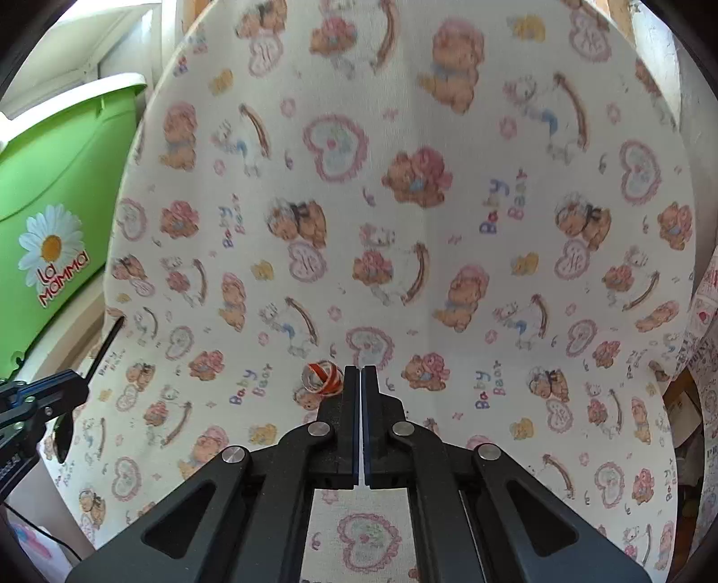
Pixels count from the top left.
When you look at this picture and think about how far things are from the camera, which would you say is nearer, point (189, 376) or the bear-printed cloth located at (449, 215)? -> The bear-printed cloth located at (449, 215).
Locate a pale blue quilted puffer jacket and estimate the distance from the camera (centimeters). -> I can't answer that: there isn't a pale blue quilted puffer jacket in the photo.
is point (366, 183) further away than 10 cm from cam -> Yes.
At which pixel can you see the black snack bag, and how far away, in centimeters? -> I can't answer that: there isn't a black snack bag in the photo.
